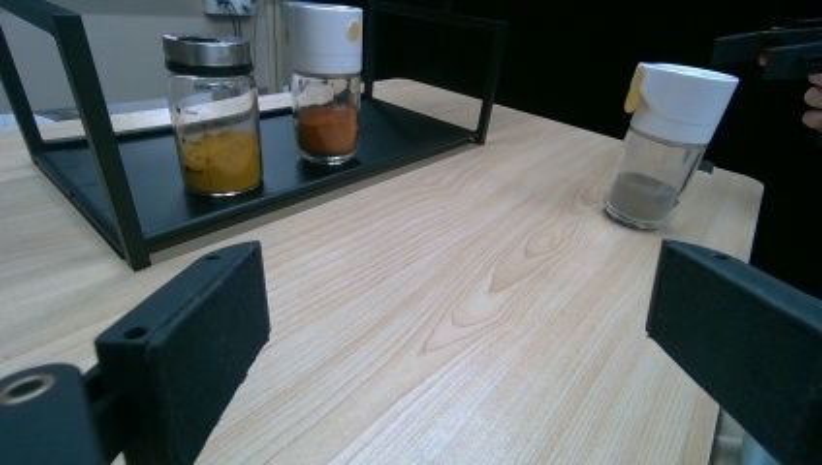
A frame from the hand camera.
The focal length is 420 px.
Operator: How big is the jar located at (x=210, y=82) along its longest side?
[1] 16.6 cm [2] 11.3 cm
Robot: [2]
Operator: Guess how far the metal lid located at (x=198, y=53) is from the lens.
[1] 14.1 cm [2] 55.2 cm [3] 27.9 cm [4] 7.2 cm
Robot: [3]
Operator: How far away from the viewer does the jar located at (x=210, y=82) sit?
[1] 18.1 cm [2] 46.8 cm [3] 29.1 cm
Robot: [3]
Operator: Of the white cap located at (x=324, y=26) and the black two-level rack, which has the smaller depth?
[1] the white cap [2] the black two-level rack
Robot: [2]
